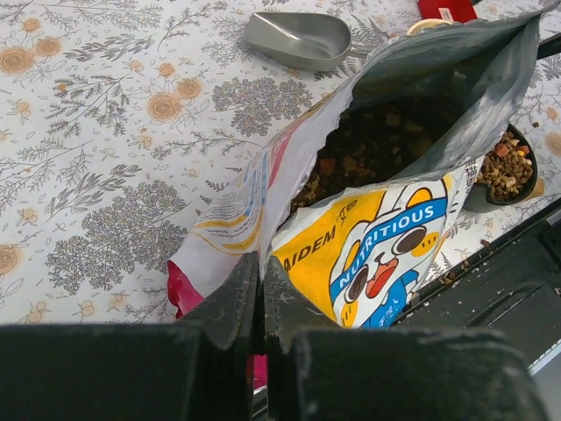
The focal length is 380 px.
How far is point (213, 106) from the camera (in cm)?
47.0
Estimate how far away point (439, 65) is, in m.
0.212
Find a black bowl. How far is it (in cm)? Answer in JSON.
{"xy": [479, 202], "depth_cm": 43.8}
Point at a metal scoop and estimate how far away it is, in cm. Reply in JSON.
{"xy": [303, 39], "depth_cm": 52.2}
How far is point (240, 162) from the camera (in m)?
0.450
